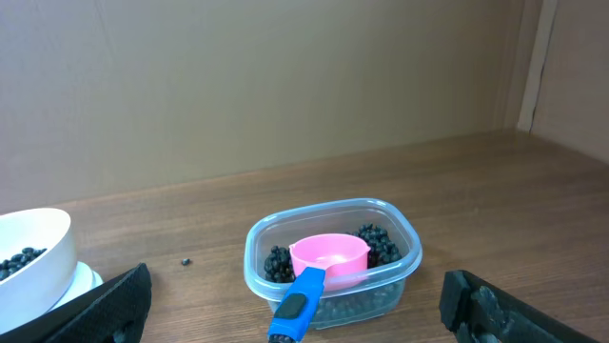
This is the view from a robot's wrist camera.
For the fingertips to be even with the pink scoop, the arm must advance 7 in.
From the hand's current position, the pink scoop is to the right.
